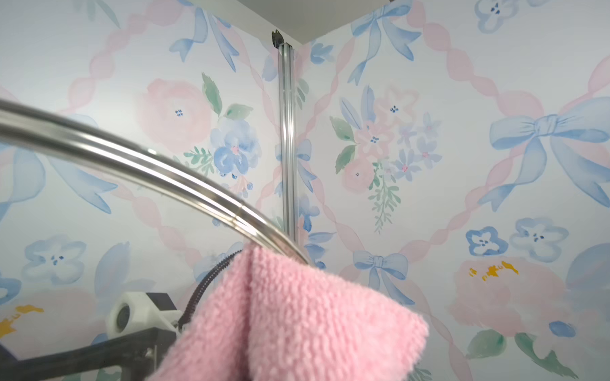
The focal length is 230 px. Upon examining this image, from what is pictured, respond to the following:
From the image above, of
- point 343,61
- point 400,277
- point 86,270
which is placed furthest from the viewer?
point 343,61

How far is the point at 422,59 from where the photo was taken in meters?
0.505

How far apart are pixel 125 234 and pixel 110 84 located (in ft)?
0.828

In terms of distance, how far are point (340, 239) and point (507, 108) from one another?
17.94 inches

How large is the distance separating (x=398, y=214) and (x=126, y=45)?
652 millimetres

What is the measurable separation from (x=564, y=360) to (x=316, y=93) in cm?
75.6

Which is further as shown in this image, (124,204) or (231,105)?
(231,105)

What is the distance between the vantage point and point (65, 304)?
0.346 meters

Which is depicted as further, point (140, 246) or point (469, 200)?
point (469, 200)

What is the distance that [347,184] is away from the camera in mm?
642

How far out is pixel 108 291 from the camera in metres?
0.391

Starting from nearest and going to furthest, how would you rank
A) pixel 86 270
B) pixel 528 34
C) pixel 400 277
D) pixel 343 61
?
pixel 86 270, pixel 528 34, pixel 400 277, pixel 343 61

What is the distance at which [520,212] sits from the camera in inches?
16.94

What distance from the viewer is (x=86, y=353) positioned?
12.4 centimetres

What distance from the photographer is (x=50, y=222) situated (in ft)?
1.097

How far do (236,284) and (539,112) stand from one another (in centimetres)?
56.4

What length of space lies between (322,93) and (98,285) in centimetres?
65.0

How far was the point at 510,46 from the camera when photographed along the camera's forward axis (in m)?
0.419

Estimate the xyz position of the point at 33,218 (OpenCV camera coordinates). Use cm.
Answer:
(-40.0, 3.8, 32.1)

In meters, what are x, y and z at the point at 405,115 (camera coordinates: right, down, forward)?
(0.233, -0.161, 0.535)

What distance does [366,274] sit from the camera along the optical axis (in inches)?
24.76

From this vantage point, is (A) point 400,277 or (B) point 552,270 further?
(A) point 400,277

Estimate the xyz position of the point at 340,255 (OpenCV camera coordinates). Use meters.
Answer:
(0.105, 0.185, 0.676)
